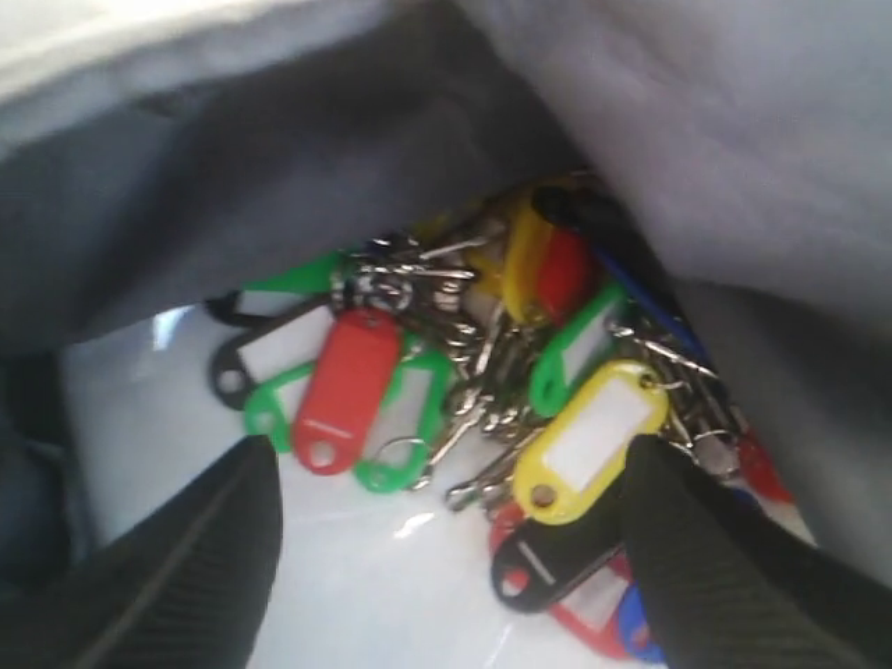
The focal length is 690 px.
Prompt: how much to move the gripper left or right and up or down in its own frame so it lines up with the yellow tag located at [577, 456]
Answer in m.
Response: 0.032 metres right, 0.022 metres down

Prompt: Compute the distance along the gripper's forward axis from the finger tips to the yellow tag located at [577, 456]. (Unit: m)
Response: 0.047 metres

